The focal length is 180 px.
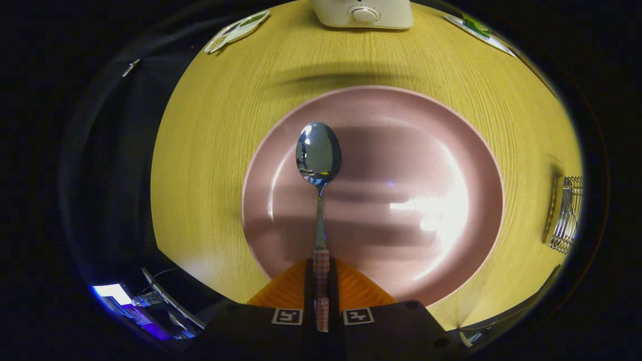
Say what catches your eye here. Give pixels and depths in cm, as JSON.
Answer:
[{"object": "spoon", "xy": [319, 156], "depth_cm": 14.9}]

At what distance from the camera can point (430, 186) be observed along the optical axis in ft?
0.428

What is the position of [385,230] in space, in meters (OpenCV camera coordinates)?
(0.055, 0.048, 0.142)

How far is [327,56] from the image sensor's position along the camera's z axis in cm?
17.2

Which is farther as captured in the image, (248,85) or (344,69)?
(248,85)

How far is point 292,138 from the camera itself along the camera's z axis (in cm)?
15.4

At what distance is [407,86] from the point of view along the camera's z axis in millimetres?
143

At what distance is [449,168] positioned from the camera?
0.124 meters

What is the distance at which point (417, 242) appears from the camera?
0.432ft

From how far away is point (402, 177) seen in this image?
13.9 cm

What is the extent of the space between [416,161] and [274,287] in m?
0.149

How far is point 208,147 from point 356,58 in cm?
23.7

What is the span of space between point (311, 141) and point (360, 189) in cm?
6.2

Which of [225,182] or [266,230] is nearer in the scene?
[266,230]

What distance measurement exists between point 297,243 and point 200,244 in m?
0.197

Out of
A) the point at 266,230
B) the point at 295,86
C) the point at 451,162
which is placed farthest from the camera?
the point at 295,86

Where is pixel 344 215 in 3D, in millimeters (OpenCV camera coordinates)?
(20, 35, 153)

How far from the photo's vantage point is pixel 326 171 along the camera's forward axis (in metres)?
0.148
